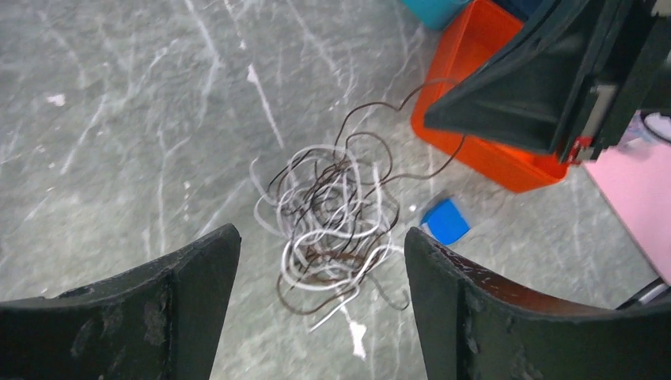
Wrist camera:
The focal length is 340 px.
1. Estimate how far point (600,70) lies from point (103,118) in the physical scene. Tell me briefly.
The distance separating point (103,118) and point (600,70) is roughly 37.5 centimeters.
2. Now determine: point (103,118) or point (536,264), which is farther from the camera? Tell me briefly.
Between point (103,118) and point (536,264), the greater distance from the camera belongs to point (536,264).
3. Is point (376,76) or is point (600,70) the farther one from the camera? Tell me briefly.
Of point (376,76) and point (600,70), the one farther from the camera is point (376,76).
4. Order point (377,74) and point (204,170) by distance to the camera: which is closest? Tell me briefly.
Between point (377,74) and point (204,170), the one more in the foreground is point (204,170).
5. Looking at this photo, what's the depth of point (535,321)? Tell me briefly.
Point (535,321) has a depth from the camera of 5.4 centimeters.
